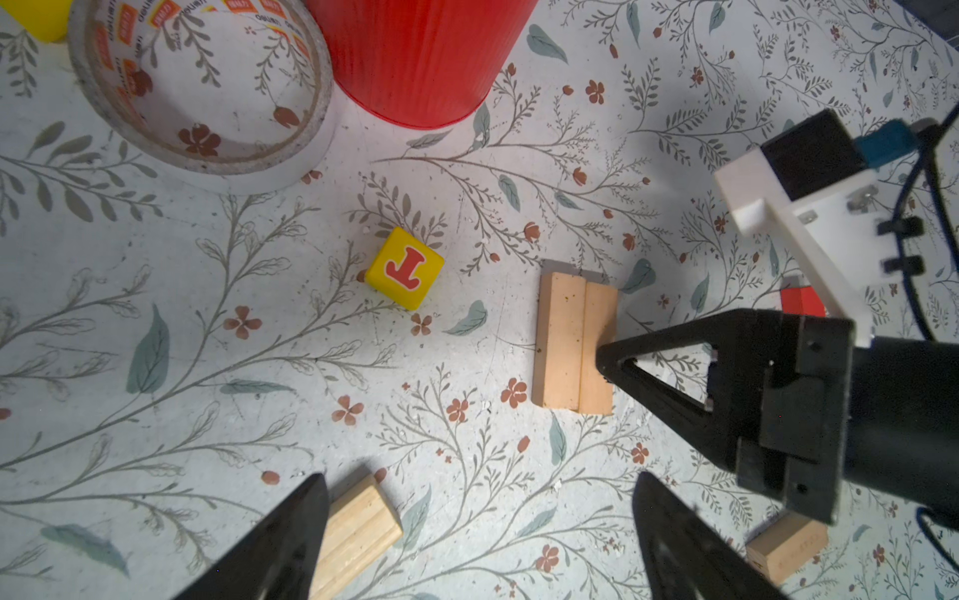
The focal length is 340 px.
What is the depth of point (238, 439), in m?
0.155
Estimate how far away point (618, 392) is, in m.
0.230
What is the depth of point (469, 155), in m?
0.202
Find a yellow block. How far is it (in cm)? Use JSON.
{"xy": [404, 269], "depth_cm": 16.6}
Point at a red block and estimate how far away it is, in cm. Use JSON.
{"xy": [800, 301], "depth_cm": 28.2}
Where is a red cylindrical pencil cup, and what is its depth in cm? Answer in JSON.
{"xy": [417, 55], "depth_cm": 14.1}
